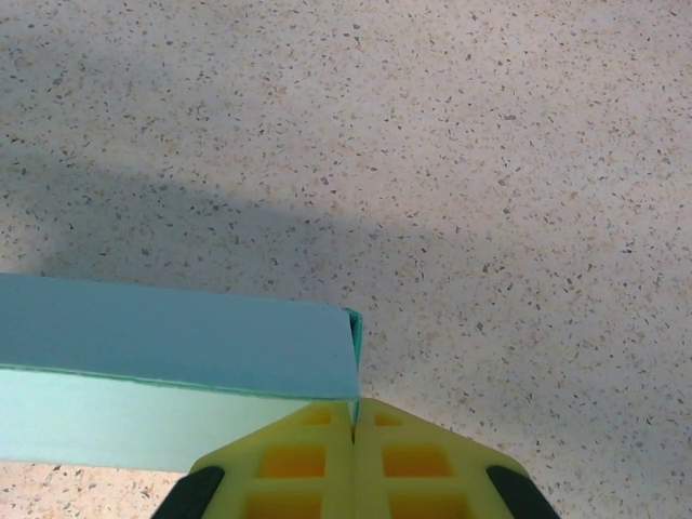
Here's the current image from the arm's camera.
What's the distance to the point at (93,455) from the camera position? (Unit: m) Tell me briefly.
The camera is separated from the point at (93,455) by 0.114 m.
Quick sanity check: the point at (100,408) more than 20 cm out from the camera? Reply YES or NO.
NO
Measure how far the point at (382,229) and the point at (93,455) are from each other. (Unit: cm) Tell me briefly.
As the crow flies, the point at (382,229) to the point at (93,455) is 15.9 cm.
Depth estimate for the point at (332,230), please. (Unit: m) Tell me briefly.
In camera coordinates, the point at (332,230) has a depth of 0.223 m.
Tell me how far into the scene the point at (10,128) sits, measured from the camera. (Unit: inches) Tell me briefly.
The range from the camera to the point at (10,128) is 8.6 in.
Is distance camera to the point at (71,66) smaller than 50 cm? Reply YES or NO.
YES
